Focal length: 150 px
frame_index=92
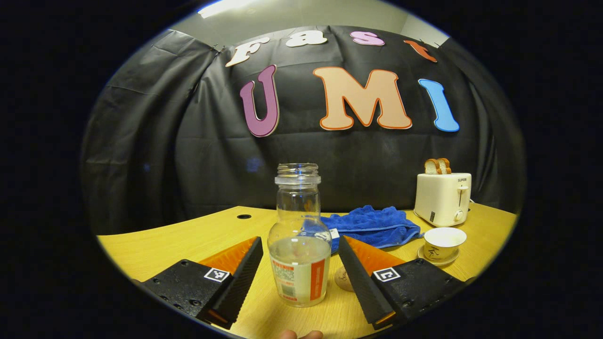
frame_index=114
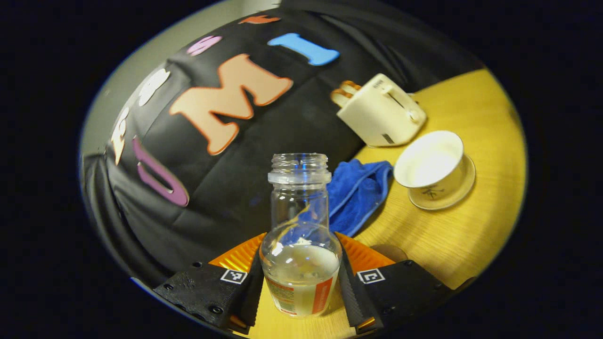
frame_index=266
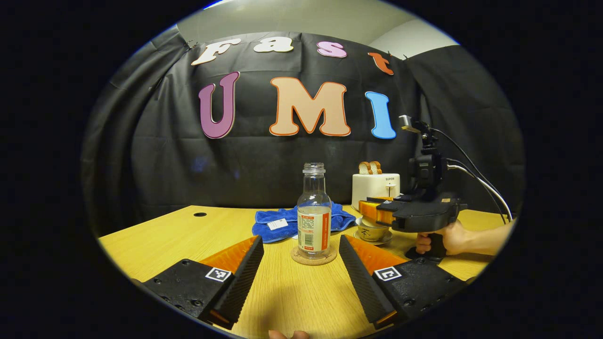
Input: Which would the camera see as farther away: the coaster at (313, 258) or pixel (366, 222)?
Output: Pixel (366, 222) is deeper.
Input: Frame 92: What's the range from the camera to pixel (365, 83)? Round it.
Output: Looks like 45 cm.
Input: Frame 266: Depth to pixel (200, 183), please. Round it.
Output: I'd estimate 59 cm.
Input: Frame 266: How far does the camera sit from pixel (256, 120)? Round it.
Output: Approximately 58 cm.
